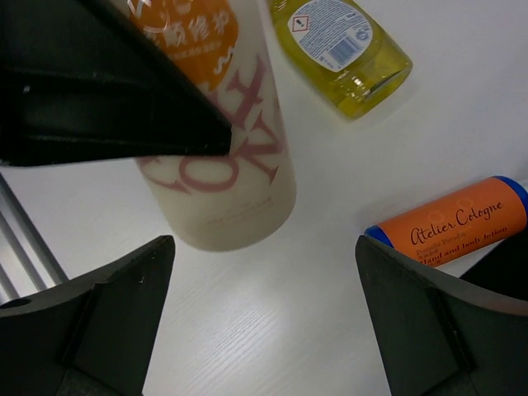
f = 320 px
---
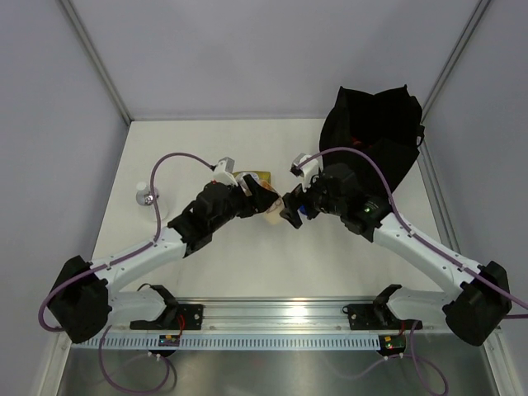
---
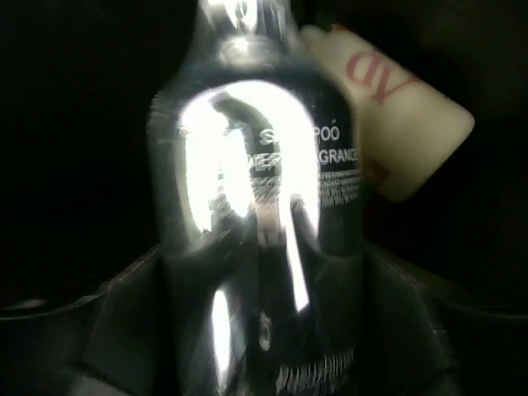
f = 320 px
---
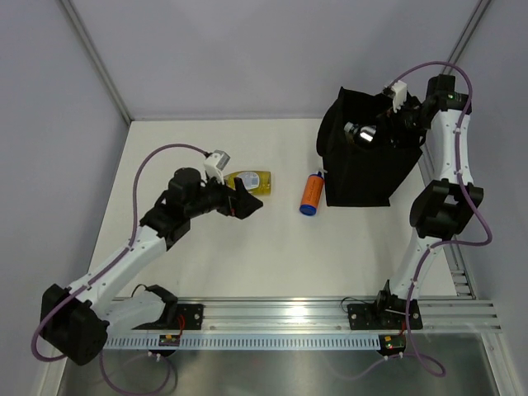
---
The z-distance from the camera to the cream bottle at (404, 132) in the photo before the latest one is 20.5 cm.
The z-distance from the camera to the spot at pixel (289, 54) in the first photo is 34.3 cm.
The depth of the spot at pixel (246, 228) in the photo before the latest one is 8.9 cm.
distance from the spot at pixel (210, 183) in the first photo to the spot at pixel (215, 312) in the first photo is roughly 22.6 cm
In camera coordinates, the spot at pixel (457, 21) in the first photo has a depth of 36.2 cm.
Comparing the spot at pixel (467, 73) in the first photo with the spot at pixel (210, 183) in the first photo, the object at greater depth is the spot at pixel (467, 73) in the first photo.
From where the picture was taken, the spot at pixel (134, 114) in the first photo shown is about 11.0 cm away.
